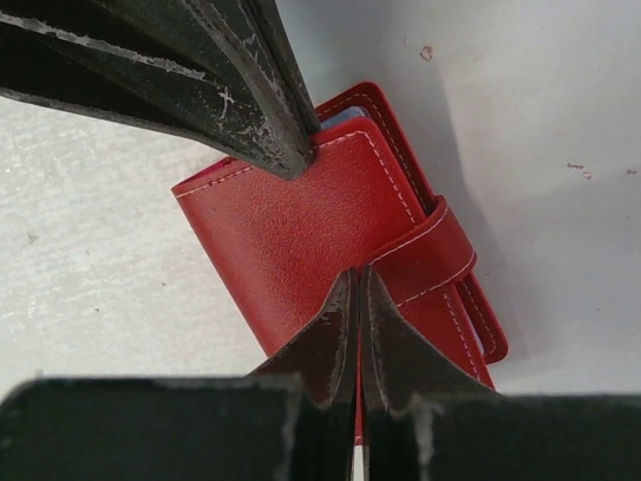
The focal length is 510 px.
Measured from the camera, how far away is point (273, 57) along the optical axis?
11.7 centimetres

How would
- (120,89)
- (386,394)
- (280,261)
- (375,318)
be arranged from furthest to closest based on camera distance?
(280,261)
(120,89)
(375,318)
(386,394)

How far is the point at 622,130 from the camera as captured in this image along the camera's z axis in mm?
142

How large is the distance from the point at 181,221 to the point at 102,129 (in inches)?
1.62

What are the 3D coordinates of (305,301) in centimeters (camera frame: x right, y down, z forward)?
(-0.4, 1.9, 15.9)

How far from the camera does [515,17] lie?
138 millimetres

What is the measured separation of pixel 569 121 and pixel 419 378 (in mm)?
107

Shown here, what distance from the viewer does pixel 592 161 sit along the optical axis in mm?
147

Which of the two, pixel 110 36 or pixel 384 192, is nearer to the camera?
pixel 110 36

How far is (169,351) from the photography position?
20.9 cm

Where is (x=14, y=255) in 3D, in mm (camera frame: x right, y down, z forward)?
(-120, 6, 210)

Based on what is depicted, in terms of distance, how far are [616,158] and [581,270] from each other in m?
0.037

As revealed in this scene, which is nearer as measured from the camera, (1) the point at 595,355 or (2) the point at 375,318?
(2) the point at 375,318

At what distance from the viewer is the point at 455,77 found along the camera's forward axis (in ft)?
0.484

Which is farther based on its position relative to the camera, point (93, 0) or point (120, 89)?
point (120, 89)

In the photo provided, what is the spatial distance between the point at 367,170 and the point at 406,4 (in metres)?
0.052

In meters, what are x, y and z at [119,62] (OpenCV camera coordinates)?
(-0.046, -0.041, 0.119)

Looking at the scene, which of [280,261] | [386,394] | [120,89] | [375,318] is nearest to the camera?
[386,394]

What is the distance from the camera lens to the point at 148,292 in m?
0.201

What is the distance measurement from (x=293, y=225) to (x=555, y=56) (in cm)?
9.0

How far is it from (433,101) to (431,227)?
0.040 m

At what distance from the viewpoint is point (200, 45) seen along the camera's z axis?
0.356 ft

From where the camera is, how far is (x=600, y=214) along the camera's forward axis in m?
0.151
